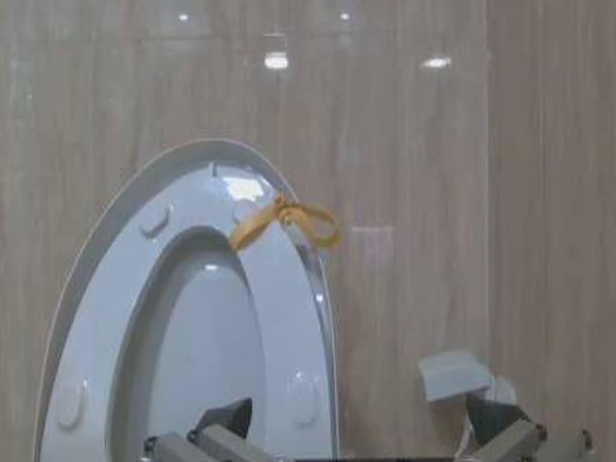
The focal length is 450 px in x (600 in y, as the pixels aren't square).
How much distance separates the camera from the raised lid at (x=105, y=254)? Round it.
It's roughly 0.66 m from the lens.

From this vantage point, how far off is point (x=43, y=111)? Round it.
0.97 m.

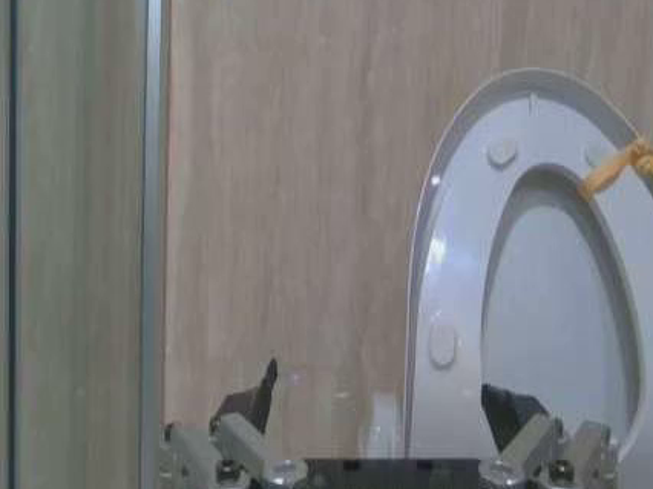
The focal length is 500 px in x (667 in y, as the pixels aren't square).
How much distance separates the camera from point (x=146, y=296)? Round it.
It's roughly 0.91 m from the lens.

From this vantage point, how far off is the raised lid at (x=456, y=154)? Round it.
0.66 m.

